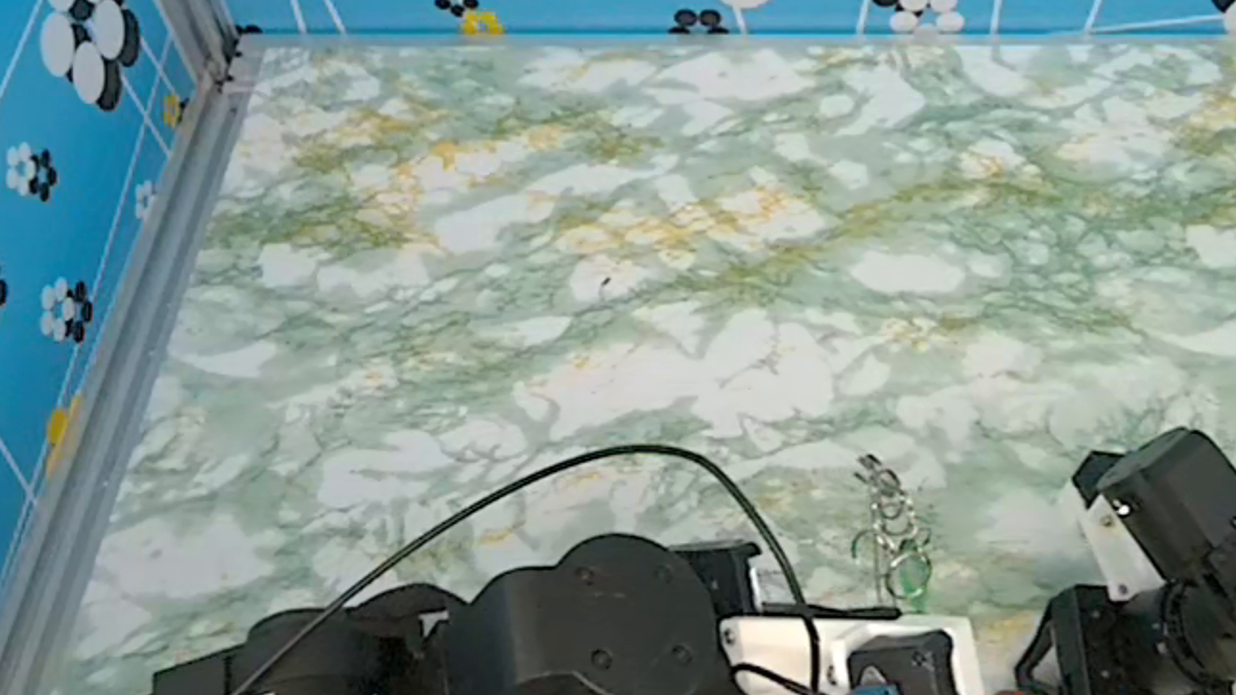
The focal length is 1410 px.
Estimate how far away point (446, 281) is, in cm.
107.1
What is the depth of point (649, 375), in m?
1.026
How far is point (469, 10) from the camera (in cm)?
124.1
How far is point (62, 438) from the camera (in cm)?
104.5
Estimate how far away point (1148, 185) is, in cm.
112.7
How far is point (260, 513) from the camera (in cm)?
95.4
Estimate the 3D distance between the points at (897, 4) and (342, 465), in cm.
59.3
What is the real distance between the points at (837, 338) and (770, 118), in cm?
22.0
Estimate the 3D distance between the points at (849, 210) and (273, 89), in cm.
50.2
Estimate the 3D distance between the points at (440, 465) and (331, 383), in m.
0.110
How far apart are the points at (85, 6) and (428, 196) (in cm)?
29.2
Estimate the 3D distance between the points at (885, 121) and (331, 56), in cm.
47.9
